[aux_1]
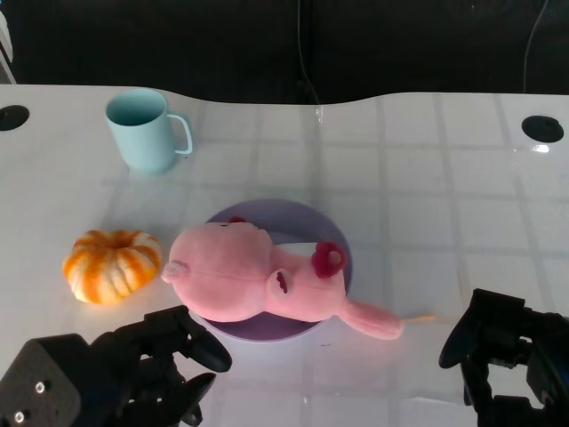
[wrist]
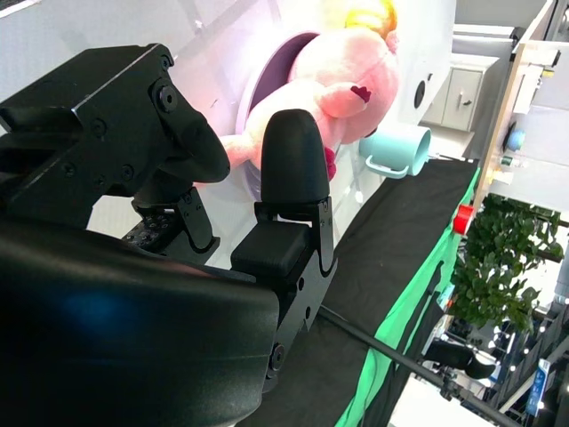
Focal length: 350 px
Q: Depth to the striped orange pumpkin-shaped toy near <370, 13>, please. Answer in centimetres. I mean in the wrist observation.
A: 40.3 centimeters, roughly.
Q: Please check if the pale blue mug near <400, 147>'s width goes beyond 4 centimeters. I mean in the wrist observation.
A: Yes.
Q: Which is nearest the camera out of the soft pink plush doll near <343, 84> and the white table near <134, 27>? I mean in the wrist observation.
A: The white table, I think.
